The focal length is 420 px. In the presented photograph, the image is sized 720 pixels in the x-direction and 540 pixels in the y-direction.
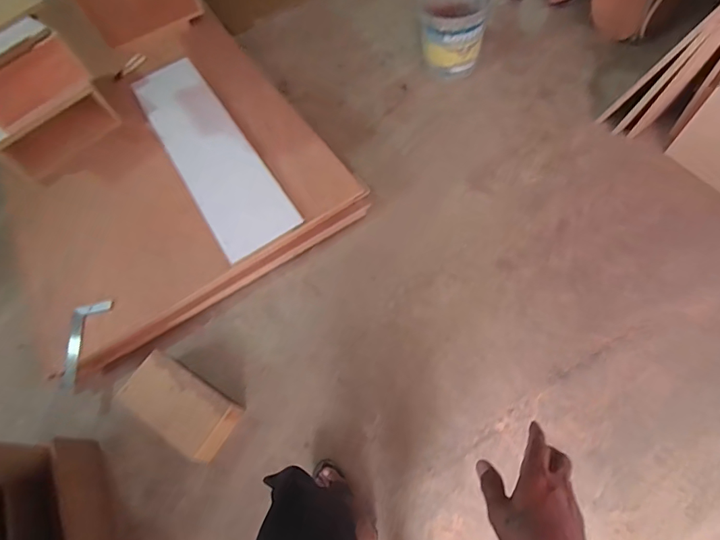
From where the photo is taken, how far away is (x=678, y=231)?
1.554 m

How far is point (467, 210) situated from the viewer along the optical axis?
1654mm

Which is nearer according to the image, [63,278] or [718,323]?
[718,323]

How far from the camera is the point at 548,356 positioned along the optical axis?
1.353 metres

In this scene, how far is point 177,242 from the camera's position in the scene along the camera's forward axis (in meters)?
1.607

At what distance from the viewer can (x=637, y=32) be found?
189.2 cm

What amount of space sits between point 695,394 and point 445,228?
98.8 centimetres

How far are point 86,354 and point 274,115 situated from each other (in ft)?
3.815

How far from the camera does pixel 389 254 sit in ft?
5.404

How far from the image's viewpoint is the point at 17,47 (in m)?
1.652

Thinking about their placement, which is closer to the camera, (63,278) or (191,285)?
(191,285)

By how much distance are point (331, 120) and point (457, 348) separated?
1243mm

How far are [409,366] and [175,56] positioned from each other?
197.7 centimetres

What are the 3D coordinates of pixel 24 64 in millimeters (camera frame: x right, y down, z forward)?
(-1256, -776, 1690)

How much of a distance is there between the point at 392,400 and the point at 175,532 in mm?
753

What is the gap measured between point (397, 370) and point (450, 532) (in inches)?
19.34

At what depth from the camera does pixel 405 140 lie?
1.929 m

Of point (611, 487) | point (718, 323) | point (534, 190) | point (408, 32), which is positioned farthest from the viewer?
point (408, 32)

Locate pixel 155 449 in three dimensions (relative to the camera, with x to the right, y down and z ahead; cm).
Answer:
(-63.9, 56.7, 138.5)

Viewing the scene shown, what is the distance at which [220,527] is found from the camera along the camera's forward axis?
1.305 meters

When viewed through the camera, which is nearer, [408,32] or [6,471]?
[6,471]

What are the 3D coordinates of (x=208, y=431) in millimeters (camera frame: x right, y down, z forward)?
(-454, 489, 1317)

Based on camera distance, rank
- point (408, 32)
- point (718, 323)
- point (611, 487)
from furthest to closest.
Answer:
point (408, 32) → point (718, 323) → point (611, 487)
